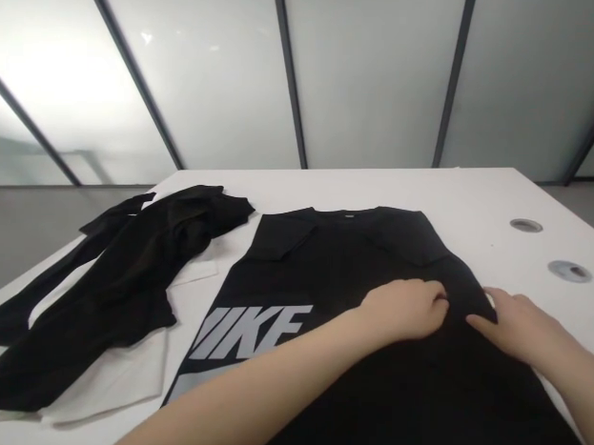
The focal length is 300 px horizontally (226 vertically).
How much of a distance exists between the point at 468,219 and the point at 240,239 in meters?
0.552

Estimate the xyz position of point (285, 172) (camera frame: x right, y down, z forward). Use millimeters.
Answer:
(-39, -244, 1077)

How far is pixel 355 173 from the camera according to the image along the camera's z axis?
1008 millimetres

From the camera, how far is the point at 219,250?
0.698 meters

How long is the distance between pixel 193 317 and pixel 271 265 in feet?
0.562

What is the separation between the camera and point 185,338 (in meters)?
0.504

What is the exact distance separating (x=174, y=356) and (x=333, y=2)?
2030 mm

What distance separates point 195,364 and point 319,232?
0.381 m

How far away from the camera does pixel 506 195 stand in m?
0.769

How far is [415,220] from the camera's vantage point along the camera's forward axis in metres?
0.696

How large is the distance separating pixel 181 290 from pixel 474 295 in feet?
1.717

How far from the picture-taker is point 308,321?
0.499 m

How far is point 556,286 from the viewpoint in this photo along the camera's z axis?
0.487 meters

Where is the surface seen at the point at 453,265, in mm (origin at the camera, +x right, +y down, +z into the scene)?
(304, 110, 552)

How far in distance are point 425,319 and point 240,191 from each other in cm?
72.4

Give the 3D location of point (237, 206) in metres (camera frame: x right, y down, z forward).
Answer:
(-0.153, -0.061, 0.804)

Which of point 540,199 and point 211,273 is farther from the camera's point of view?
point 540,199

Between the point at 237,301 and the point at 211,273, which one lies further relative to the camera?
the point at 211,273

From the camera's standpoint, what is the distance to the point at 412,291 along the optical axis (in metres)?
0.393

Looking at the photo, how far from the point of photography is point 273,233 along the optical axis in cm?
72.4
